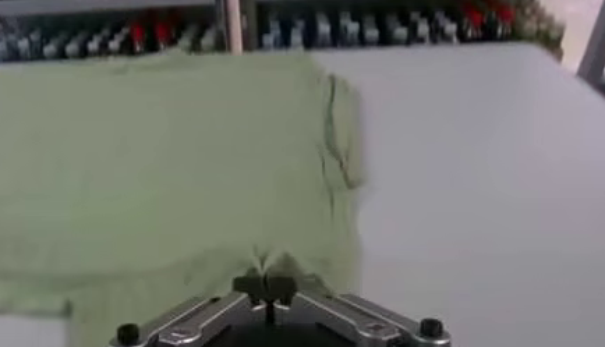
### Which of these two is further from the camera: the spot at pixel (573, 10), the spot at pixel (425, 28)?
the spot at pixel (573, 10)

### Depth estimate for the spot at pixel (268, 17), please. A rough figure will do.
approximately 1.5 meters

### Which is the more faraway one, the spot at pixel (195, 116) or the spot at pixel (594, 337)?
the spot at pixel (195, 116)

